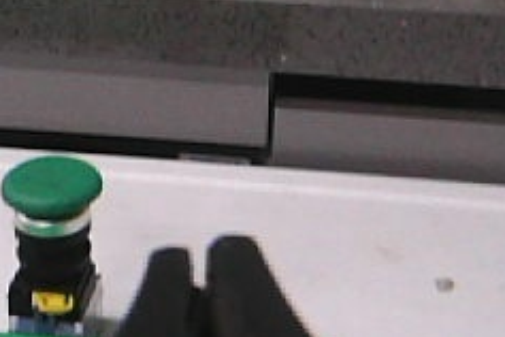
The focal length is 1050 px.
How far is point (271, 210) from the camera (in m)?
0.525
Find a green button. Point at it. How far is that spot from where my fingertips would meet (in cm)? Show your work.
Where the fingertips would meet: pixel (220, 323), depth ≈ 11.7 cm
Green button: pixel (52, 186), depth ≈ 39.1 cm
Forward = object depth − fingertip depth = 39.1 − 11.7 = 27.4 cm
Right of the fingertips ≈ -5.6 cm
Down from the fingertips ≈ 2.5 cm
Distance = √(forward² + right² + down²) = √(27.4² + (-5.6)² + 2.5²) = 28.1 cm
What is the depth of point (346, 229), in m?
0.510
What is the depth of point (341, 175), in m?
0.557
